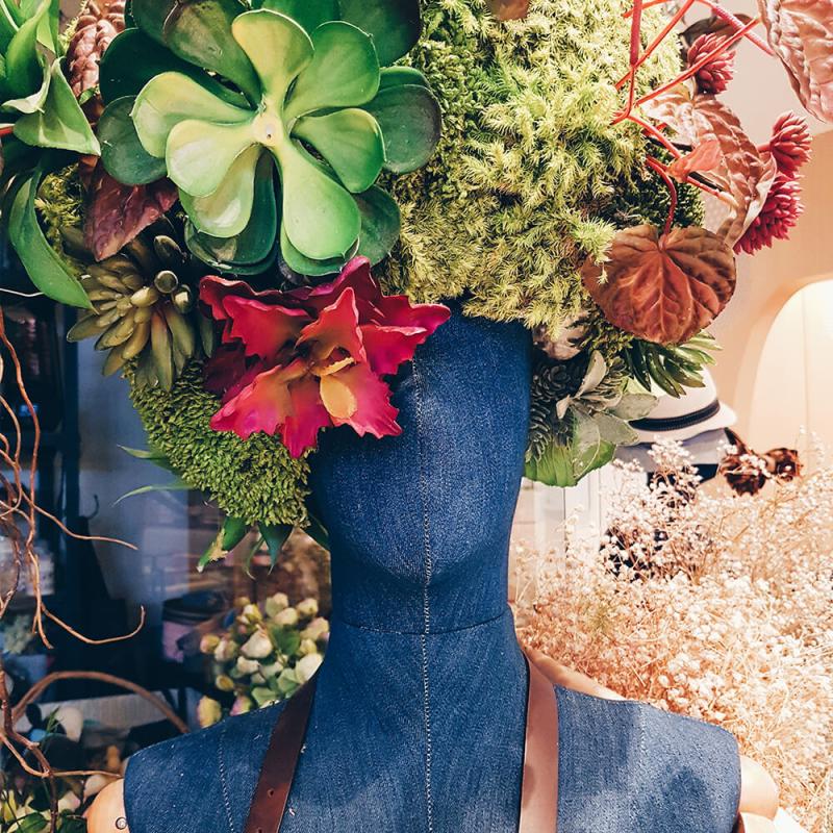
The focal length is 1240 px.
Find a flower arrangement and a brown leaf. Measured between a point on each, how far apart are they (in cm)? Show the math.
Flower arrangement: pixel (263, 655), depth ≈ 129.0 cm
Brown leaf: pixel (662, 282), depth ≈ 83.0 cm
Gap in the image plane ≈ 46.7 cm
Depth gap = 129.0 - 83.0 = 46.0 cm
Straight-line distance = √(gap in the image plane² + depth gap²) = √(46.7² + 46.0²) = 65.6 cm
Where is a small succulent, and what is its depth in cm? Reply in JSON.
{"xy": [143, 306], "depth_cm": 83.6}
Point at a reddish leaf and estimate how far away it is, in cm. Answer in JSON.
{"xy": [735, 149], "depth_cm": 83.1}
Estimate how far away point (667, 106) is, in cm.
82.4
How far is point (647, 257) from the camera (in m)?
0.829
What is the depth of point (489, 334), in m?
0.883
